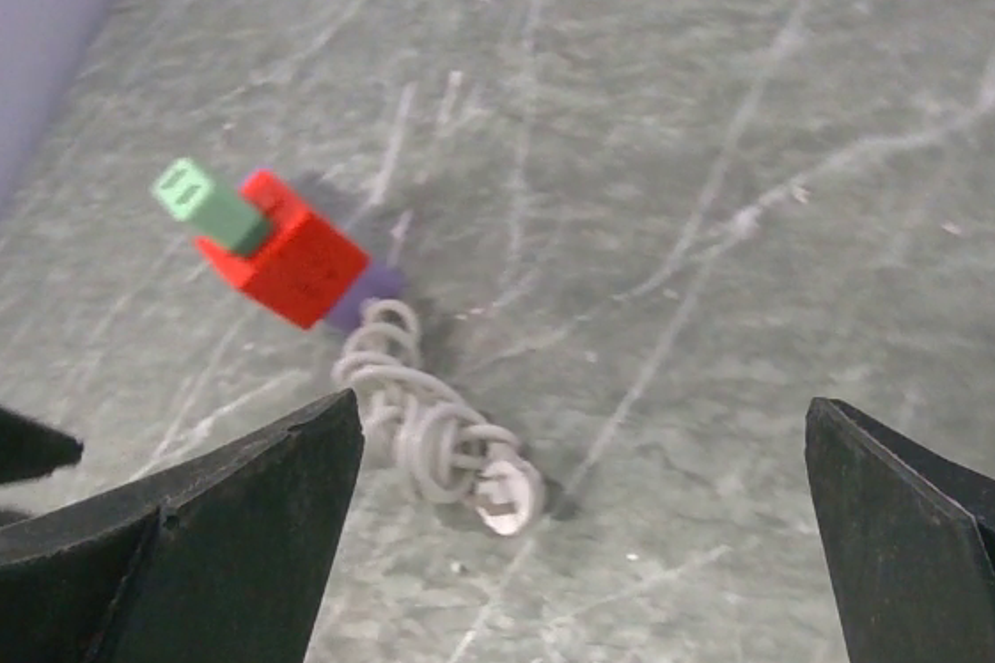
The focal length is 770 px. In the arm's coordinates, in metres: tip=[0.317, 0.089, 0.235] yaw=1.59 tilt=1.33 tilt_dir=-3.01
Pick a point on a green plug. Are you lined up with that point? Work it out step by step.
Green plug: pixel (210, 206)
Where the gripper would land if lowered vertically: (805, 559)
Gap right in the image ≈ -0.255 m
Gap up in the image ≈ 0.166 m
Image right, in the arm's axes = (cos(yaw), sin(yaw)) = (cos(1.59), sin(1.59)) = (-0.019, 1.000)
Image up, in the arm's axes = (-sin(yaw), cos(yaw)) = (-1.000, -0.019)
Move = gap right * image right + gap up * image up = -0.255 * (-0.019, 1.000) + 0.166 * (-1.000, -0.019) = (-0.161, -0.258) m
Goal = tip + move = (0.317, 0.089) + (-0.161, -0.258) = (0.156, -0.169) m
Length of the move = sqrt((-0.161)^2 + (-0.258)^2) = 0.304 m
Lined up (within 0.02 m)? 0.304 >= 0.02, so no
